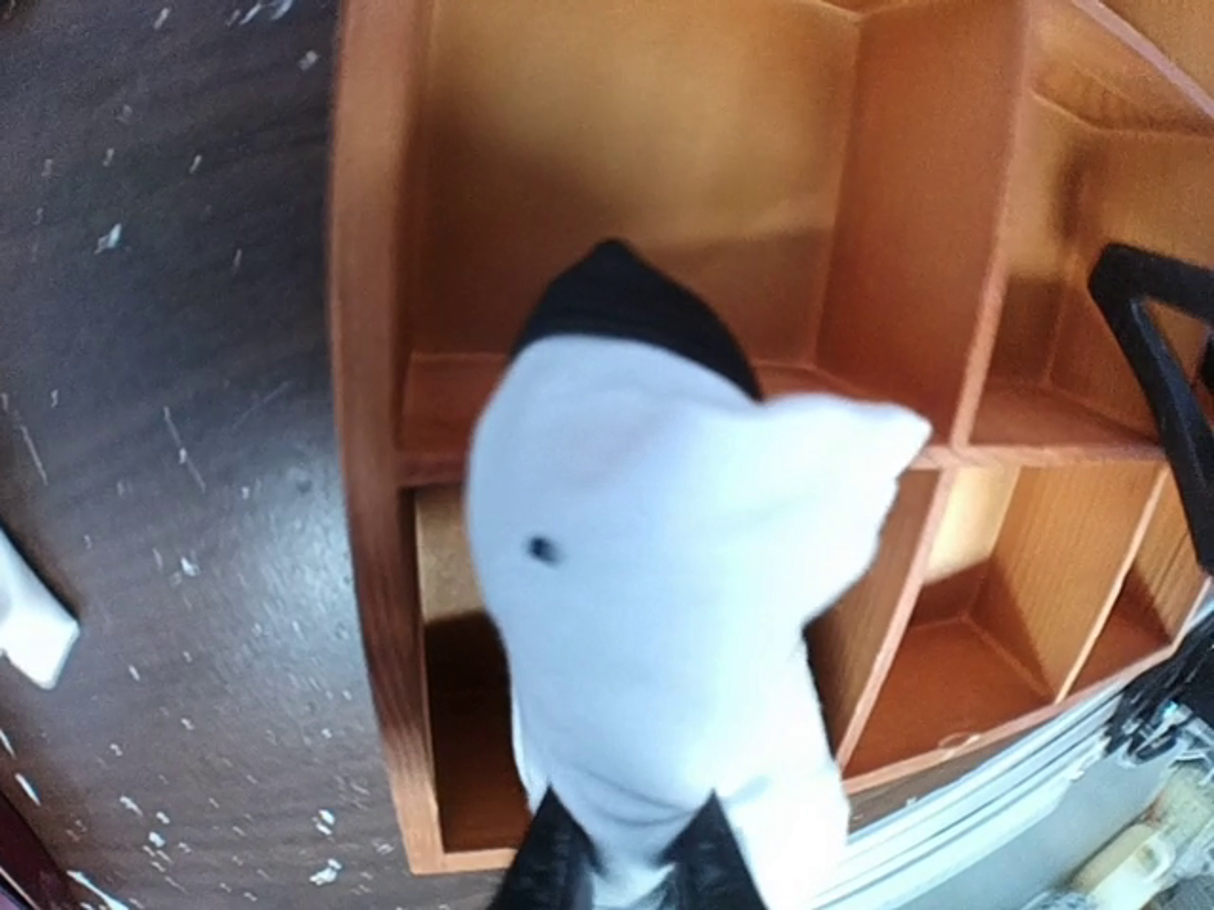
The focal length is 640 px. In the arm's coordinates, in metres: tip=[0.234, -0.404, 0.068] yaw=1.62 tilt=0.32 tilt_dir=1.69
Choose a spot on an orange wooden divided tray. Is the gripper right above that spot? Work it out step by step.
Orange wooden divided tray: pixel (892, 184)
Going straight down, the gripper lands at: (555, 608)
Error right in the picture ≈ 0.063 m
Error up in the picture ≈ 0.093 m
Picture right, in the arm's axes = (cos(yaw), sin(yaw)) = (cos(1.62), sin(1.62)) = (-0.049, 0.999)
Picture up, in the arm's axes = (-sin(yaw), cos(yaw)) = (-0.999, -0.049)
Move = error right * picture right + error up * picture up = 0.063 * (-0.049, 0.999) + 0.093 * (-0.999, -0.049) = (-0.096, 0.058) m
Target = tip + move = (0.234, -0.404) + (-0.096, 0.058) = (0.138, -0.346) m
Distance to move = sqrt((-0.096)^2 + 0.058^2) = 0.112 m
Lined up (within 0.02 m)? 0.112 >= 0.02, so no
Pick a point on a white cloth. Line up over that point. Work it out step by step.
White cloth: pixel (685, 687)
Going straight down, the gripper lands at: (555, 608)
Error right in the picture ≈ 0.001 m
Error up in the picture ≈ 0.040 m (measured parallel to the ground, though from here the point appears below the landing spot)
Picture right, in the arm's axes = (cos(yaw), sin(yaw)) = (cos(1.62), sin(1.62)) = (-0.049, 0.999)
Picture up, in the arm's axes = (-sin(yaw), cos(yaw)) = (-0.999, -0.049)
Move = error right * picture right + error up * picture up = 0.001 * (-0.049, 0.999) + 0.040 * (-0.999, -0.049) = (-0.040, -0.001) m
Target = tip + move = (0.234, -0.404) + (-0.040, -0.001) = (0.194, -0.405) m
Distance to move = sqrt((-0.040)^2 + (-0.001)^2) = 0.040 m
Lined up already (within 0.02 m)? 0.040 >= 0.02, so no
